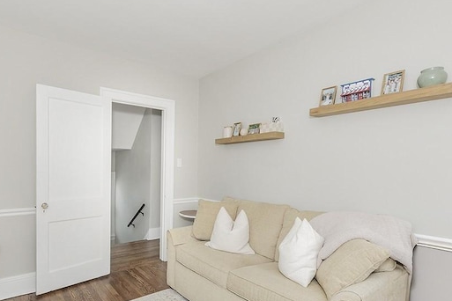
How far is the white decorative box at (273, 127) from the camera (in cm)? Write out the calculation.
Endpoints: (260, 127), (283, 126)
Physical size ≈ 24.9 cm
Apparent size = √((283 - 260)² + (127 - 126)²) = 23 px
Focal length ≈ 270 px
Distance from the camera = focal length · physical size / apparent size = 270 · 24.9 / 23 = 292.3 cm
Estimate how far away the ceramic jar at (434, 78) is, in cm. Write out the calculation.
Endpoints: (416, 80), (447, 73)
Physical size ≈ 20.7 cm
Apparent size = √((447 - 416)² + (80 - 73)²) = 32 px
Distance from the camera = focal length · physical size / apparent size = 270 · 20.7 / 32 = 174.7 cm
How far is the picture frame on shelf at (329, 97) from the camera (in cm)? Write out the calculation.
Endpoints: (328, 87), (328, 105)
Physical size ≈ 16.4 cm
Apparent size = 105 - 87 = 18 px
Distance from the camera = focal length · physical size / apparent size = 270 · 16.4 / 18 = 246.0 cm
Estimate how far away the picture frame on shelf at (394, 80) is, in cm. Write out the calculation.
Endpoints: (392, 71), (392, 93)
Physical size ≈ 16.0 cm
Apparent size = 93 - 71 = 22 px
Distance from the camera = focal length · physical size / apparent size = 270 · 16.0 / 22 = 196.4 cm
